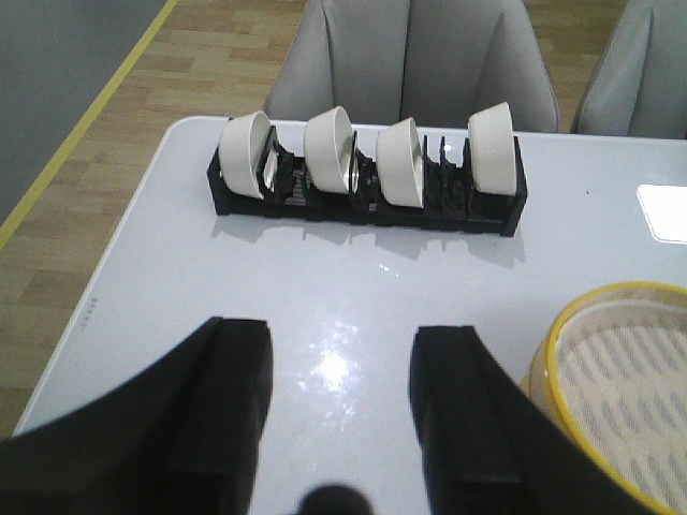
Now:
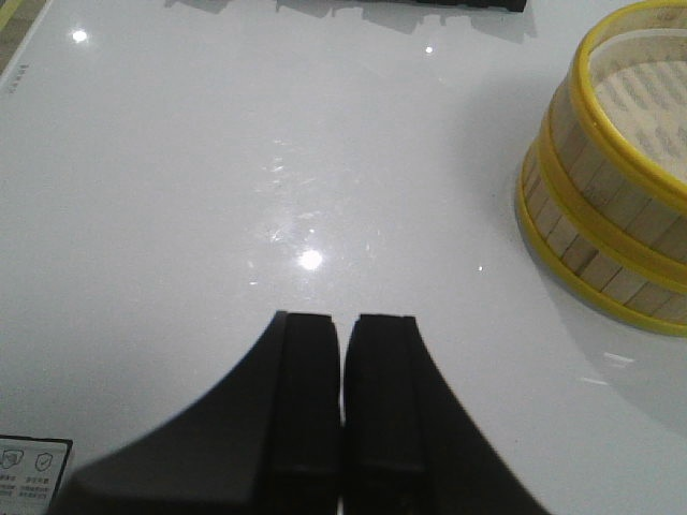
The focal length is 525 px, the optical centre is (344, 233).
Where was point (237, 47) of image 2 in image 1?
[271, 276]
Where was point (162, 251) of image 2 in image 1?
hidden
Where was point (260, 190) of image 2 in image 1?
[286, 426]
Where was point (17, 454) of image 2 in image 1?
out of view
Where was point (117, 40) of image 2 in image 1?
[172, 271]
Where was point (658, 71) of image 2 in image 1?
[621, 337]
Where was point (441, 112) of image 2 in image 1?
hidden
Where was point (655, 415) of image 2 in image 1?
out of view
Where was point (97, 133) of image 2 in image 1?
hidden
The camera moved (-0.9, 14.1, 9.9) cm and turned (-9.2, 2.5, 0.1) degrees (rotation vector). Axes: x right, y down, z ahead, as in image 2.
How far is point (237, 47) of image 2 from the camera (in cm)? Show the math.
Same point in image 1: (271, 276)
Lens distortion: small
With the camera's turn undone = (271, 276) rotated by (9.2, -2.5, -0.1) degrees = (247, 192)
Shift in y = 192 - 47 = 145 px
Pixels from centre = 192 - 233 = -41 px
Depth = (focal length · move down - pixels from centre · move ahead) / shift = (525 · 14.1 - (-41) · 9.9) / 145 = (7402.5 - (-405.9)) / 145 = 7808.4 / 145 = 53.9 cm
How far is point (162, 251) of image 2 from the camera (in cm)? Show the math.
Same point in image 1: hidden, so can't triangulate
Depth ≈ 40.5 cm
